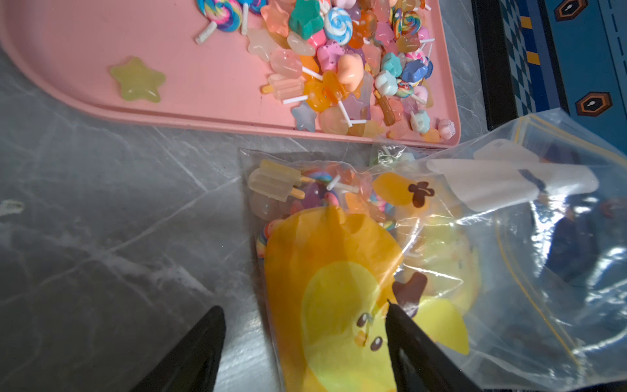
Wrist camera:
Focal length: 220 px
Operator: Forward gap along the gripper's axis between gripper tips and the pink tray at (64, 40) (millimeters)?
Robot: 49
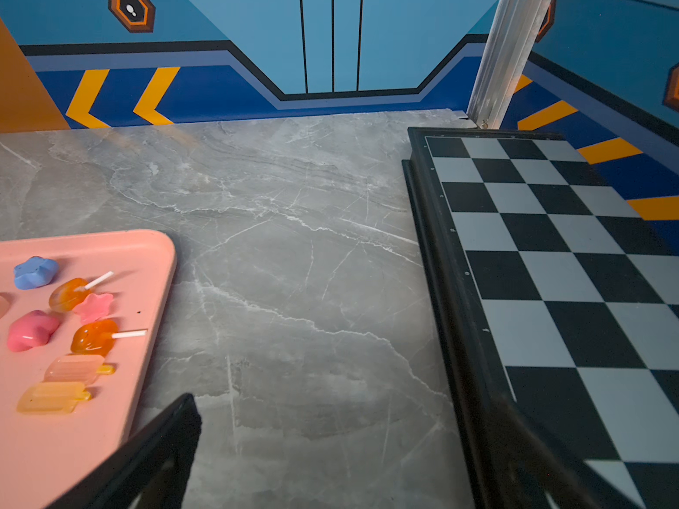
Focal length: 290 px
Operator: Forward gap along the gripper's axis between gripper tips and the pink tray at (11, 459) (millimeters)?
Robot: 19
